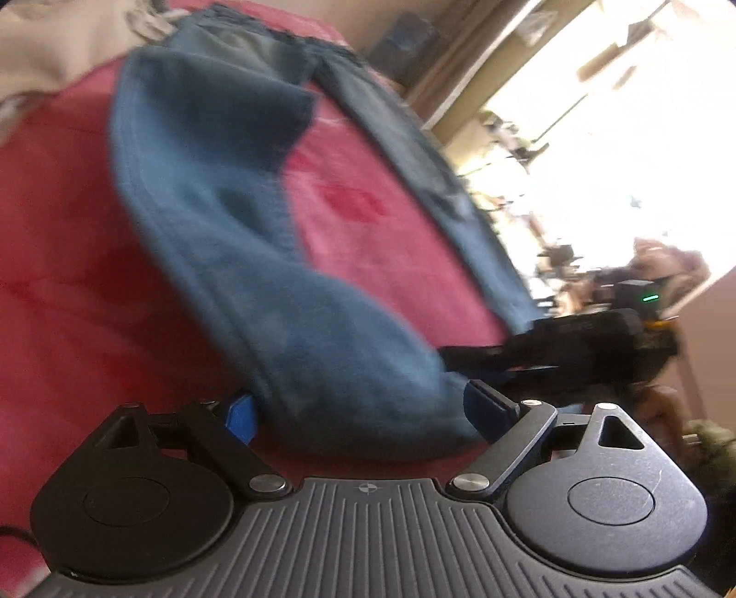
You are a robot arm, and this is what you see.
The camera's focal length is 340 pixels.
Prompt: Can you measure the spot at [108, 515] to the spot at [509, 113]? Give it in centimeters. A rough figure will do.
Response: They're about 239 centimeters apart.

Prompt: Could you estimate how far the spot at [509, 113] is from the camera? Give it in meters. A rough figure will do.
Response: 1.84 meters, roughly.

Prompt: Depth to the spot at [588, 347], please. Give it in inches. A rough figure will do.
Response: Depth: 7 inches.

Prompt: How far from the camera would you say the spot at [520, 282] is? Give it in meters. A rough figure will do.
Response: The spot at [520, 282] sits about 0.45 meters away.

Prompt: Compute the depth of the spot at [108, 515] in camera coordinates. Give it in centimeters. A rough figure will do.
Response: 4 centimeters from the camera.

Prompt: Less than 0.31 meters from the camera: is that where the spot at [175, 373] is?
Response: Yes

